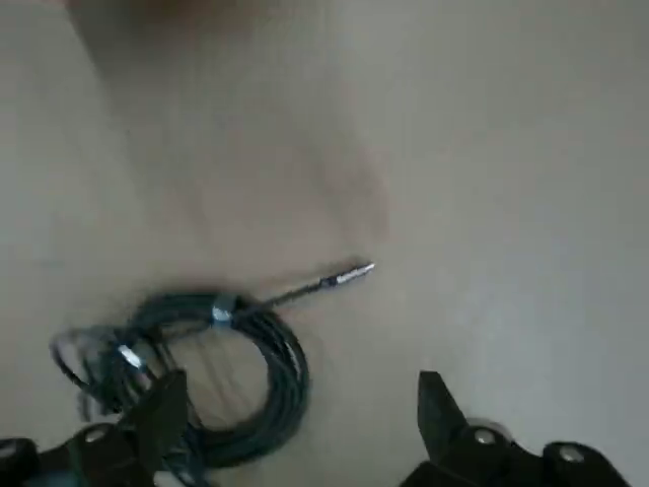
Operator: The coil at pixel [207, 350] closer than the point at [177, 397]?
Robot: no
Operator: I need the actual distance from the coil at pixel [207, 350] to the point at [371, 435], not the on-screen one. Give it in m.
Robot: 0.13 meters
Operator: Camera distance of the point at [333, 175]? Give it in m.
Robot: 0.24 meters
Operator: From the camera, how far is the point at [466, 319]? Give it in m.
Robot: 0.25 meters
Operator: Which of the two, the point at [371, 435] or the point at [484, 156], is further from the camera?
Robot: the point at [371, 435]
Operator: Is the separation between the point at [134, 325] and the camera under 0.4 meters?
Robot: yes
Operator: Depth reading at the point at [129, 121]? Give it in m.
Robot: 0.25 meters
